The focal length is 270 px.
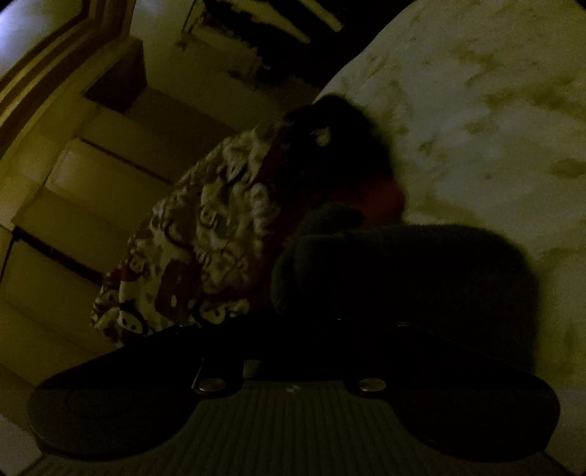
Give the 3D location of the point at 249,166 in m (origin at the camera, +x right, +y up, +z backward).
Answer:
(-0.072, 0.122, -0.400)

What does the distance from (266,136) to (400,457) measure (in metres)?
0.414

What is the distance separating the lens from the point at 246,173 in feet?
1.319

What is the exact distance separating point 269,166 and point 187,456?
0.393 m

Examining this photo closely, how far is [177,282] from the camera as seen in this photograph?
412mm

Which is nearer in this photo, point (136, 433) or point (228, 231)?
point (136, 433)

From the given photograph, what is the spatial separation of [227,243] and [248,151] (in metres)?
0.147

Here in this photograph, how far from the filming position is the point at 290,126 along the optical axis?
0.400m

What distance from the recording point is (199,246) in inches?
17.20

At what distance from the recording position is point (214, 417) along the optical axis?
0.151 feet

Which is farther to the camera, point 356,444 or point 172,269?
point 172,269

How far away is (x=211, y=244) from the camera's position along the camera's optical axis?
42.9cm

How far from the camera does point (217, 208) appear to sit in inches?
16.85

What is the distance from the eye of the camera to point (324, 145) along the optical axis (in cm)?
41.9

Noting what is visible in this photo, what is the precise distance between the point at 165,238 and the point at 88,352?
150.9 cm

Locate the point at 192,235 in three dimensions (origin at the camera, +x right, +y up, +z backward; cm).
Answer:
(-17.6, 2.0, -44.0)

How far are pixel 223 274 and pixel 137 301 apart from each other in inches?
6.01

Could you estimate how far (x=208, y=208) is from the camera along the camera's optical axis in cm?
43.2

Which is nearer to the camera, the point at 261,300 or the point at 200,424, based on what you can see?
the point at 200,424

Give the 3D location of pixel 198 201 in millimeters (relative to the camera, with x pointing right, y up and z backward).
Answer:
(-168, 78, -445)
